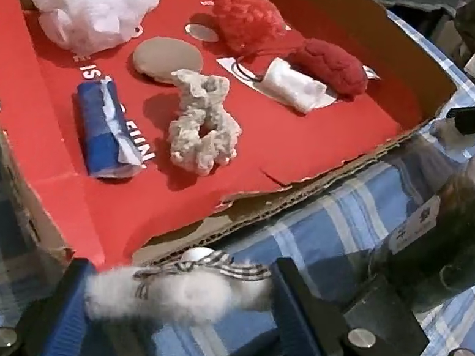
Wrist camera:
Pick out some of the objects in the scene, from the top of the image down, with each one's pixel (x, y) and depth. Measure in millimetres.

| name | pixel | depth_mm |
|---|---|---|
| brown round disc | [156, 58] | 274 |
| red yarn ball | [327, 62] | 311 |
| blue plastic roll | [111, 153] | 203 |

